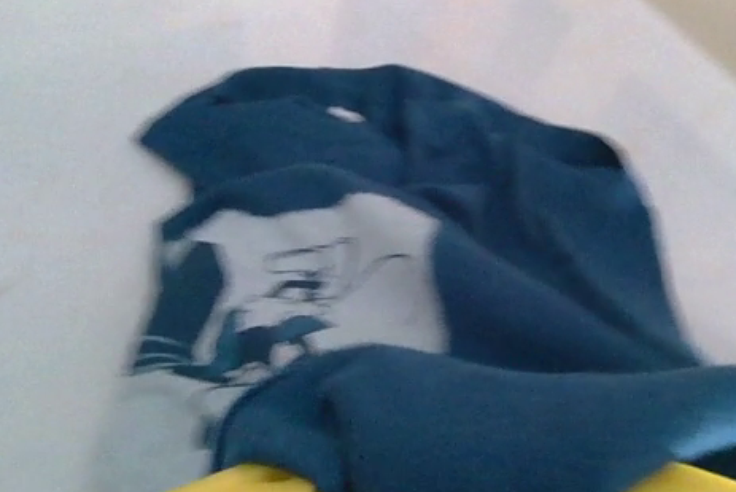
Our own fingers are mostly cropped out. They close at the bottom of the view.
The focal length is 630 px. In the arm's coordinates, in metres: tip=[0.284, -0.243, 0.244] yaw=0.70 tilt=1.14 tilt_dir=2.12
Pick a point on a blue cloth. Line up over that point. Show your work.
Blue cloth: at (410, 277)
Where the gripper would land: (456, 470)
Offset right in the picture: about 0.033 m (measured parallel to the ground, though from here the point appears left of the landing spot)
Offset up in the picture: about 0.159 m
Picture right, in the arm's axes = (cos(yaw), sin(yaw)) = (cos(0.70), sin(0.70)) = (0.765, 0.644)
Picture up, in the arm's axes = (-sin(yaw), cos(yaw)) = (-0.644, 0.765)
Move = offset right * picture right + offset up * picture up = 0.033 * (0.765, 0.644) + 0.159 * (-0.644, 0.765) = (-0.077, 0.143) m
Target = tip + move = (0.284, -0.243) + (-0.077, 0.143) = (0.207, -0.100) m
Length of the move = sqrt((-0.077)^2 + 0.143^2) = 0.162 m
Lined up already (within 0.02 m)? 0.162 >= 0.02, so no
